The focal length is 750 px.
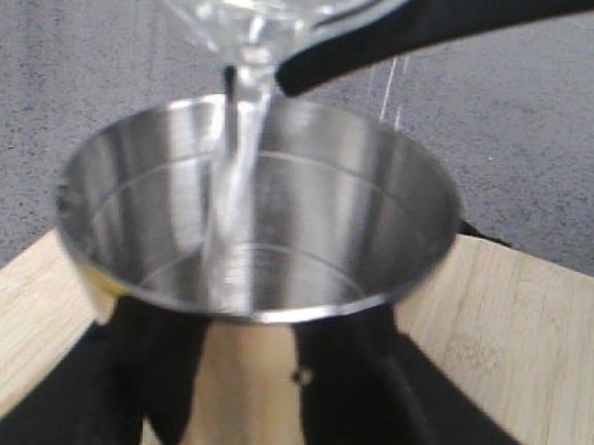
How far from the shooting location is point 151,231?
0.106 metres

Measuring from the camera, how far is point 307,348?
7.4 cm

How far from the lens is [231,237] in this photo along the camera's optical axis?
0.112 metres

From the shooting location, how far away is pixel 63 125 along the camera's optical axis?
44.4 cm

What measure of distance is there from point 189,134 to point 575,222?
15.39 inches

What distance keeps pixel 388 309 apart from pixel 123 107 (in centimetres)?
42.2

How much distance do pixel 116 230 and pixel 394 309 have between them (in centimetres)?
3.9

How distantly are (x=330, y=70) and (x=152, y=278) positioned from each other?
0.131 feet

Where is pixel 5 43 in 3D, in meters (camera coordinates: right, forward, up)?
(-0.212, 0.523, 0.129)

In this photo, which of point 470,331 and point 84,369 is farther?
point 470,331

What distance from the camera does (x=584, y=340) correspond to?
1.117 ft

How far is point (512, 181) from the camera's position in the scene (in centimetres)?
47.9

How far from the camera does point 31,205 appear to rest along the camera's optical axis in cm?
37.4

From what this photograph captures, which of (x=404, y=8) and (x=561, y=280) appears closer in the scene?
(x=404, y=8)

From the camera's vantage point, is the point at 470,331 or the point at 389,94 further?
the point at 389,94

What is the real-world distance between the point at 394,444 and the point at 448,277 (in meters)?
0.268

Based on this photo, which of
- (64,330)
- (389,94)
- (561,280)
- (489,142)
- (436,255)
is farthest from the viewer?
(389,94)

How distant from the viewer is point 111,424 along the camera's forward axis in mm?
98

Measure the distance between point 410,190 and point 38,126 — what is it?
0.385 meters

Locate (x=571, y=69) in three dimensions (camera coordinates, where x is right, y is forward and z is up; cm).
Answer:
(23.8, 66.1, 13.4)

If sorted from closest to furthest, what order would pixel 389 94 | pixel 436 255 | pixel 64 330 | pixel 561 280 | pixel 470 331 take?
pixel 436 255 → pixel 64 330 → pixel 470 331 → pixel 561 280 → pixel 389 94

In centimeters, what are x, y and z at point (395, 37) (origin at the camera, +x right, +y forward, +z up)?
(1.4, 10.5, 2.6)

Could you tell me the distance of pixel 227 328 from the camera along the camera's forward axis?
0.229 feet
